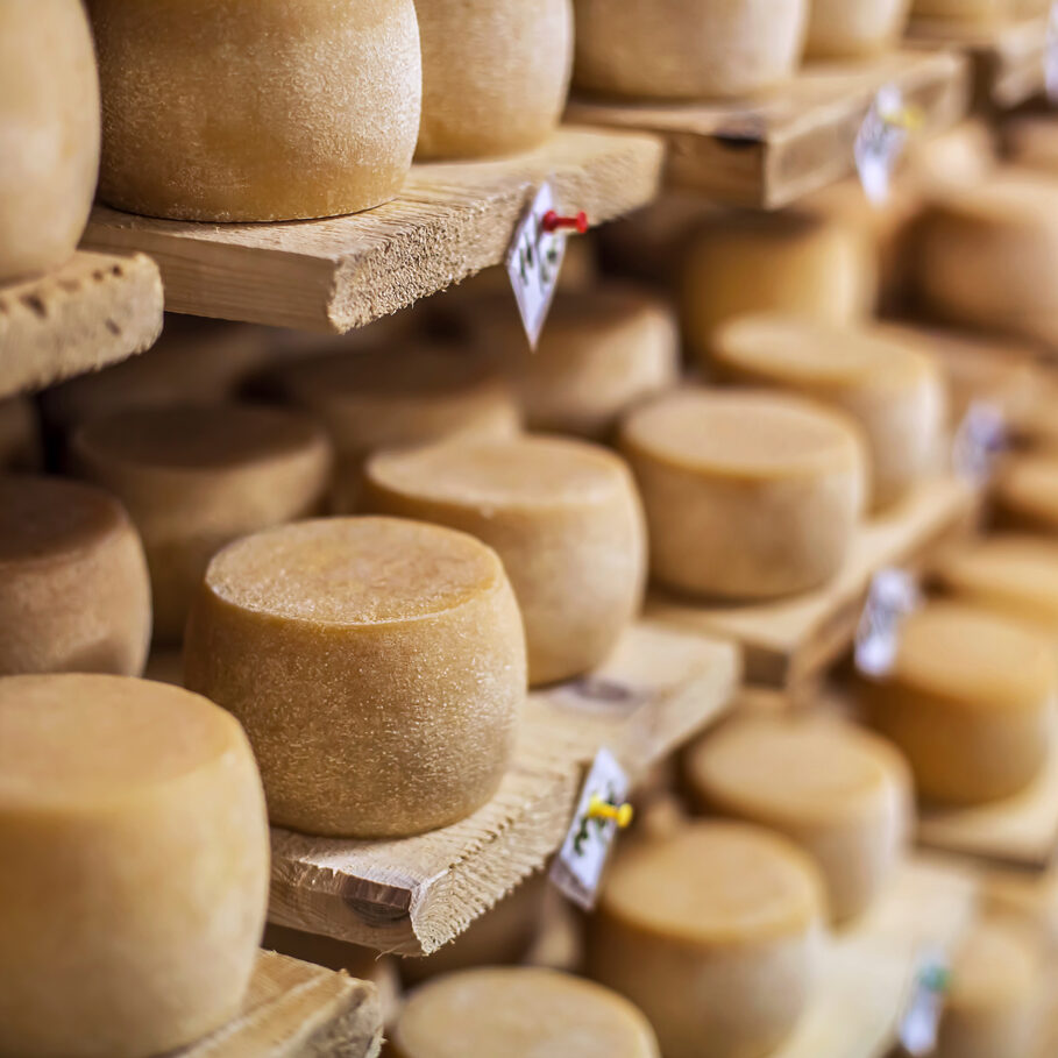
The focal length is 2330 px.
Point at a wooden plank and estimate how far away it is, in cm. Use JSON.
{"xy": [382, 240], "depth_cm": 112.8}
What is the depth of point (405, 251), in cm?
114.6
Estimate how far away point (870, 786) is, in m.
1.752
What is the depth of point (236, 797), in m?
1.049
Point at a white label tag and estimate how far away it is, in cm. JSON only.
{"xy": [590, 832], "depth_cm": 132.4}
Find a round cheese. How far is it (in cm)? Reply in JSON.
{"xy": [363, 669], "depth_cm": 115.6}
